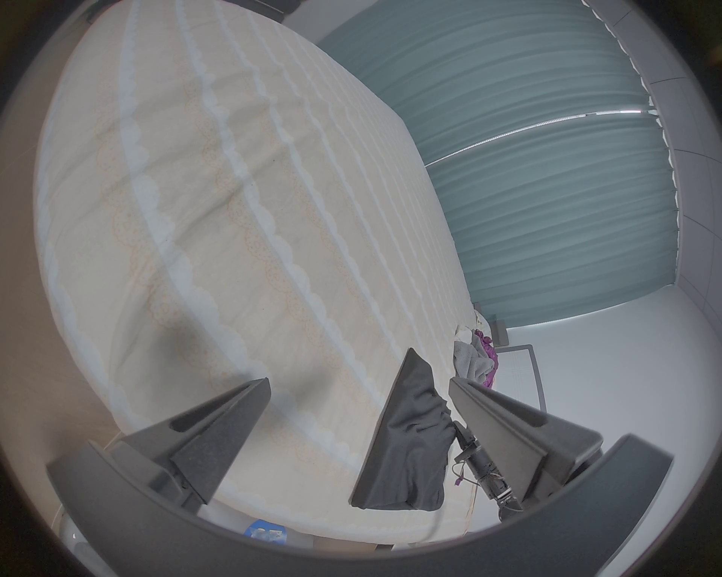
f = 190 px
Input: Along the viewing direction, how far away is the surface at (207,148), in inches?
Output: 4.1 in
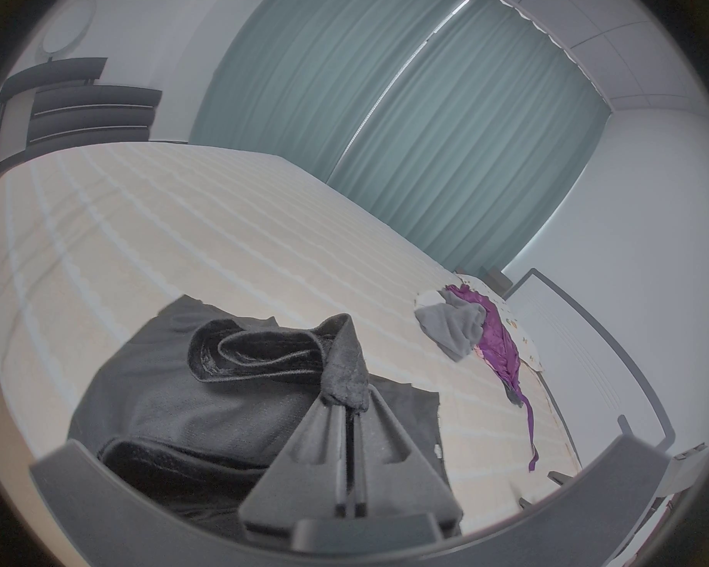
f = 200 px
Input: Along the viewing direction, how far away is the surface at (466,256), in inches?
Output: 64.1 in
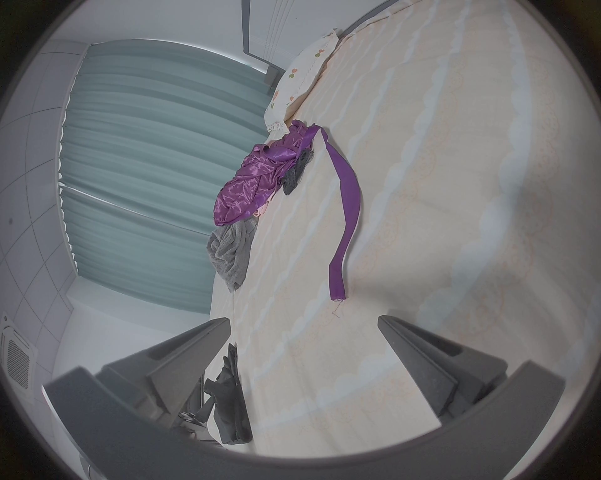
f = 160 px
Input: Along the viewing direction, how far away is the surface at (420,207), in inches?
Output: 3.6 in
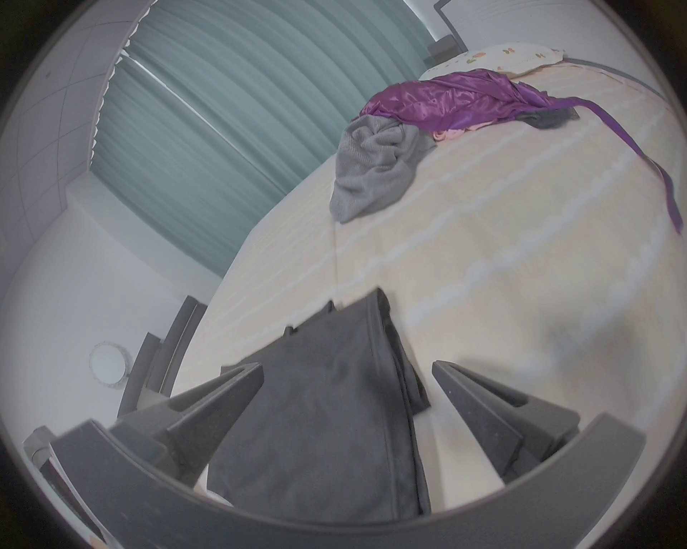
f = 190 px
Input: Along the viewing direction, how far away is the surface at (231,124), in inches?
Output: 42.0 in
